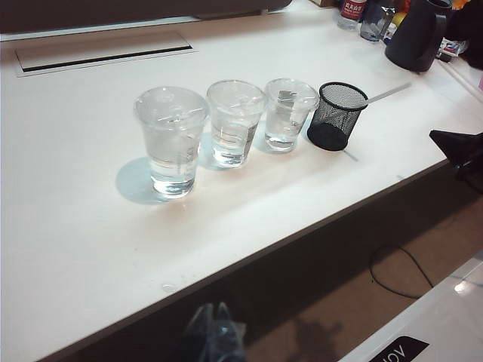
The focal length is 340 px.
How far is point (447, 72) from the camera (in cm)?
100.9
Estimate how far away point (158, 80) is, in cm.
74.3
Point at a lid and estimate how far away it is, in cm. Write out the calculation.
Pixel: (294, 94)
Edge pixels: (266, 85), (318, 103)
Span in the image = sqrt((318 - 266)**2 + (103 - 85)**2) = 55 px
Real span ~ 9.4 cm
Depth = focal length * real span / span in the image = 340 * 9.4 / 55 = 58.1 cm
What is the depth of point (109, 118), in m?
0.631
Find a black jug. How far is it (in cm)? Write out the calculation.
Pixel: (413, 47)
Edge pixels: (402, 21), (441, 41)
Span in the image = sqrt((441 - 402)**2 + (41 - 21)**2) = 44 px
Real span ~ 11.5 cm
Depth = focal length * real span / span in the image = 340 * 11.5 / 44 = 88.9 cm
